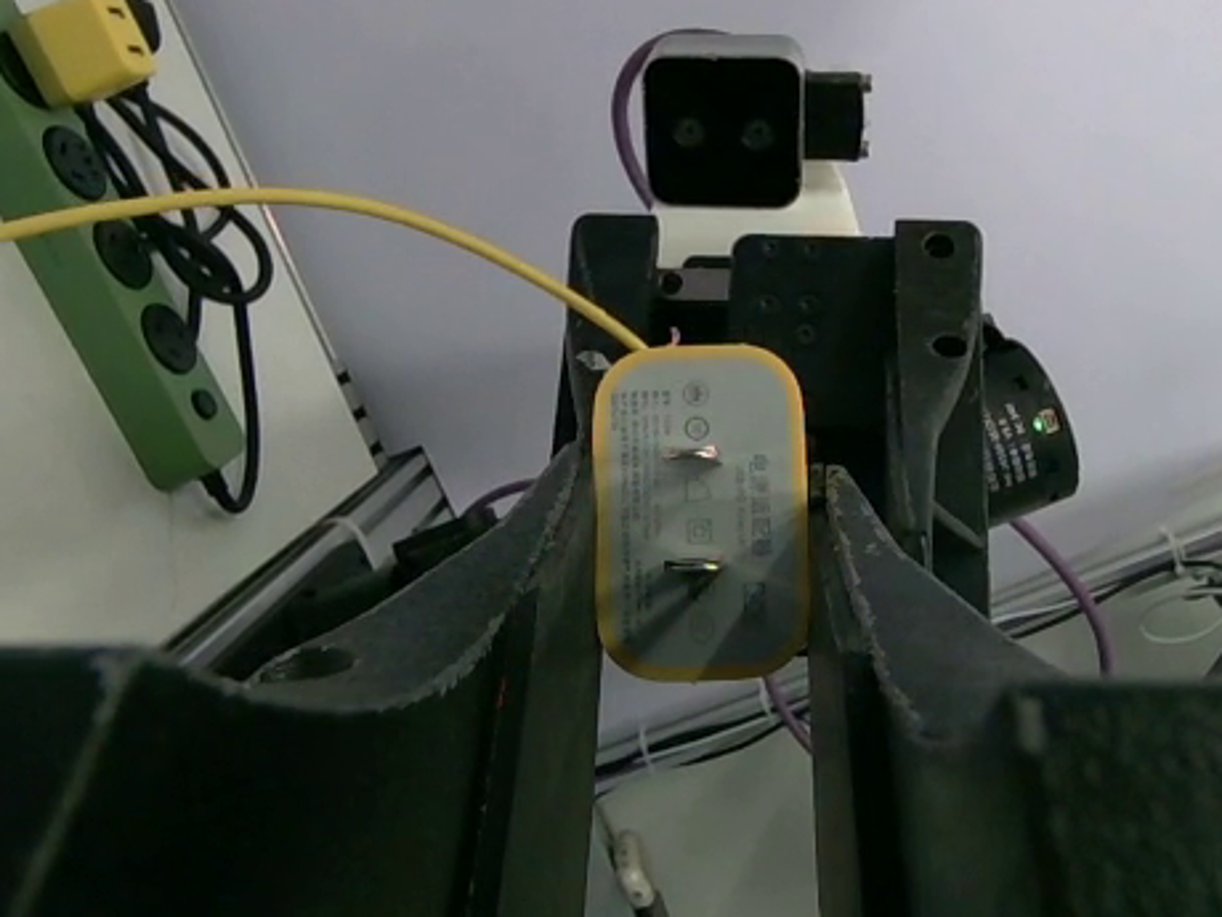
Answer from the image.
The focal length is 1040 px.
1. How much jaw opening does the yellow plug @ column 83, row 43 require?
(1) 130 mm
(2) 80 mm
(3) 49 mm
3
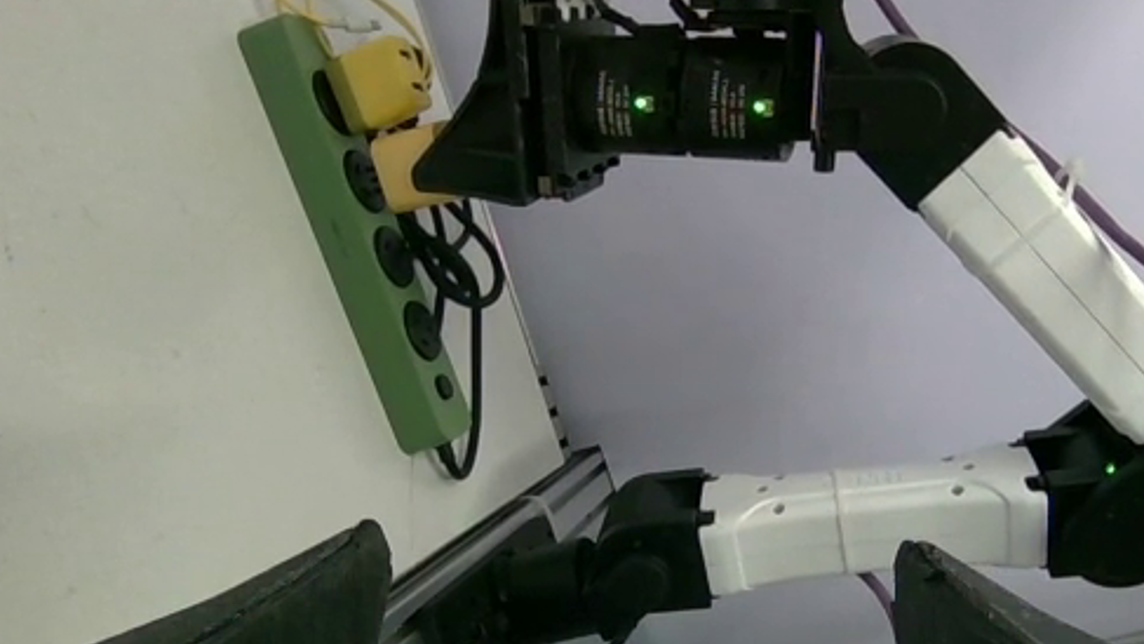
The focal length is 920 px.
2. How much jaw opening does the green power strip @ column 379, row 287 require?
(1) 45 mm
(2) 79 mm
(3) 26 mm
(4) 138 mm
1
